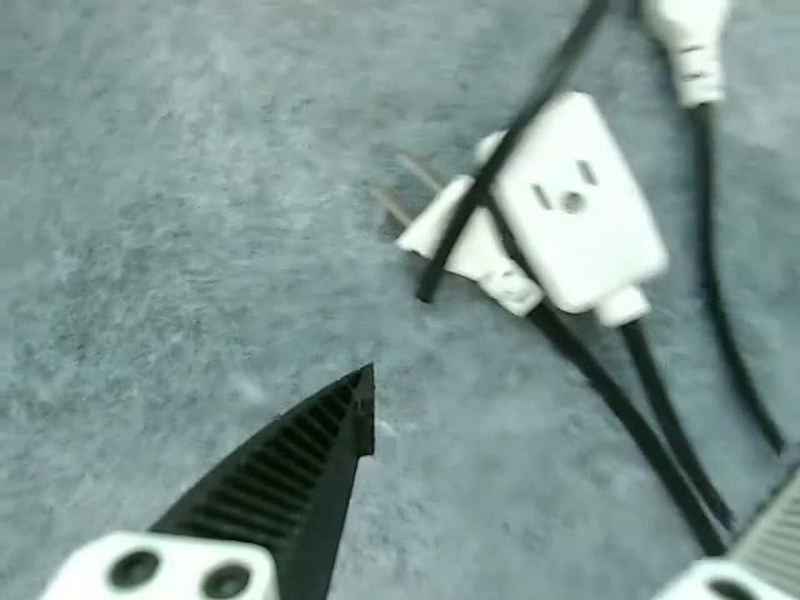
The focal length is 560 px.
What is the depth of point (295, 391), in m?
0.162
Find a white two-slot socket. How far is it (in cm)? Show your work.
Position in the image: (568, 193)
Opposite edges: (531, 125), (619, 292)
Apparent span = √((619 - 531)² + (292 - 125)²) = 189 px
Actual span ≈ 4.6 cm
Distance = focal length × actual span / apparent span = 560 × 4.6 / 189 = 13.6 cm
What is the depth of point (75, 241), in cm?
16.9
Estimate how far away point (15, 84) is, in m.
0.172
